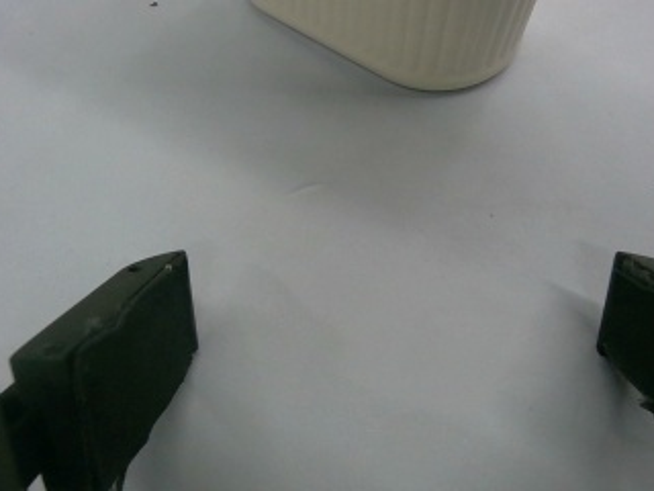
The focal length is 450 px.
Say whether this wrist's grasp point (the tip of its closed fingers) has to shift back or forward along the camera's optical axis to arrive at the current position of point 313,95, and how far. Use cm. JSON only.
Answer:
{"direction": "forward", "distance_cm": 2.0}

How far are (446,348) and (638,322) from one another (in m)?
0.038

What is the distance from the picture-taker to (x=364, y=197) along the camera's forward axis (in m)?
0.115

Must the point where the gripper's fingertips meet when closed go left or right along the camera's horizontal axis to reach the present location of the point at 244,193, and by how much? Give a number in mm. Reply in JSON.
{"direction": "left", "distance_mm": 38}

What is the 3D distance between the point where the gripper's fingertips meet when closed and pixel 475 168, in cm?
3.6

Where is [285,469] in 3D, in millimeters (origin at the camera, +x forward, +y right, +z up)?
(89, -8, -45)

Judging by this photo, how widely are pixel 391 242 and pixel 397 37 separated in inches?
2.13

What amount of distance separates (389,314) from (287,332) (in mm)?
24

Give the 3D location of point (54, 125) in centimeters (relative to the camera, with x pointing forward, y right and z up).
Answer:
(13.2, -7.8, 3.4)

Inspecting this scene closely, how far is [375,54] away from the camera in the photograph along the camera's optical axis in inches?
4.89

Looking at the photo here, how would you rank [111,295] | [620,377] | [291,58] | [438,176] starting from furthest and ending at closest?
[291,58]
[438,176]
[620,377]
[111,295]

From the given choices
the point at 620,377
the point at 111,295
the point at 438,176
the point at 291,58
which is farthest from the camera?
the point at 291,58

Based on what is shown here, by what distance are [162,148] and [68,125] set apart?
0.098ft

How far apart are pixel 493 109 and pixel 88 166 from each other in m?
0.114

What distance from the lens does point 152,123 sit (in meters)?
0.130

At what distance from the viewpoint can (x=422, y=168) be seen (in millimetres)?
118

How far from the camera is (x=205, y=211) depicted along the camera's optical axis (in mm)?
116

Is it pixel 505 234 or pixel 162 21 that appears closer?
pixel 505 234

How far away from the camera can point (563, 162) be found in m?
0.116

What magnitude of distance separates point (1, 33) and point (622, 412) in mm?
206

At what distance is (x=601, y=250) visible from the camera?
4.11 inches

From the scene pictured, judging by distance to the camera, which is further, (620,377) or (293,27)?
(293,27)

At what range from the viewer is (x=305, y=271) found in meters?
0.107

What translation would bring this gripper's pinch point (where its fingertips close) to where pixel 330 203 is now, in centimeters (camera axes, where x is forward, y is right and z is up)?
(0.4, -1.6, 1.7)

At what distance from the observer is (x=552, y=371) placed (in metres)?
0.093

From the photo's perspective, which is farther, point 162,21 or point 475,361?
point 162,21

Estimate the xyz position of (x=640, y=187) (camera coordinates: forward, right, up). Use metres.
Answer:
(0.111, 0.083, 0.015)
